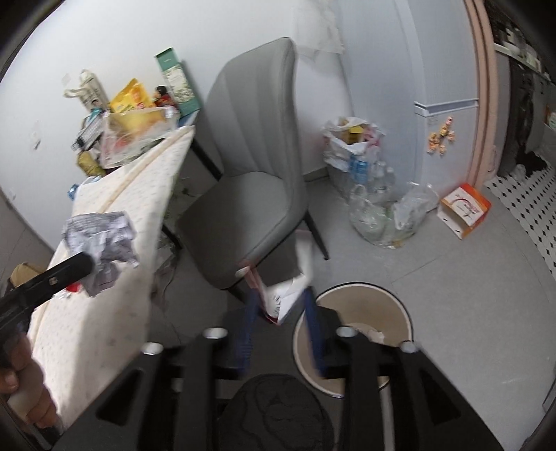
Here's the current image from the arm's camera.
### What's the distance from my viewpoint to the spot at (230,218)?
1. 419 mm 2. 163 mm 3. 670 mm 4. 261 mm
3

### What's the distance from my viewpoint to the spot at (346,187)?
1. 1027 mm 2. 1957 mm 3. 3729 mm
1

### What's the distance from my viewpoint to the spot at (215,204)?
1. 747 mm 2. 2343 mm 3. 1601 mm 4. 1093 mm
1

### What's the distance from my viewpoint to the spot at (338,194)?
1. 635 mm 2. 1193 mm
2

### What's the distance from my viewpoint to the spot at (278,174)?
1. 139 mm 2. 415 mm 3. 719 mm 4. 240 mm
3

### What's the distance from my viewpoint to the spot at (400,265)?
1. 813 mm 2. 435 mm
1

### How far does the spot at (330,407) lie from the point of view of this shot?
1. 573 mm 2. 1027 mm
1

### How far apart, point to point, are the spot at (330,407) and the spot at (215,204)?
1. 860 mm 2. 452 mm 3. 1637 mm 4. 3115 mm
1

